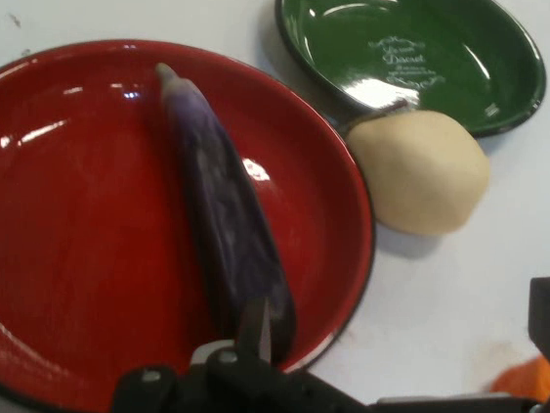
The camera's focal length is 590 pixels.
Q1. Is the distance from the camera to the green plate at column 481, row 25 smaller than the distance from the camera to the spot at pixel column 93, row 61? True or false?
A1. False

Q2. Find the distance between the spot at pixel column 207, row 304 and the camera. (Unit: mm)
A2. 317 millimeters

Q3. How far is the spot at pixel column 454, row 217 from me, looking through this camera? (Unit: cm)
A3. 34.9 centimeters

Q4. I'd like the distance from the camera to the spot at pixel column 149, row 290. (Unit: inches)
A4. 12.5 inches

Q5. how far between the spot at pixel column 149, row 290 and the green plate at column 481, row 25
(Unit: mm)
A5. 379 millimeters

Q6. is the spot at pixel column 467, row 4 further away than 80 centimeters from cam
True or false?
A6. False

